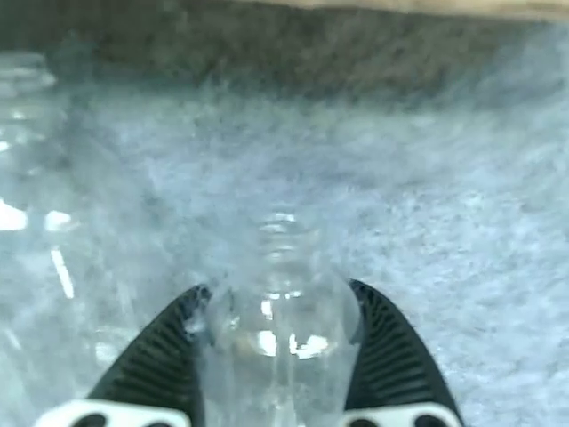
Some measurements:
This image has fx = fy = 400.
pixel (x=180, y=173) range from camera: 10.1 cm
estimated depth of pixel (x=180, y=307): 10.5 cm
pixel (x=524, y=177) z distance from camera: 10.0 cm
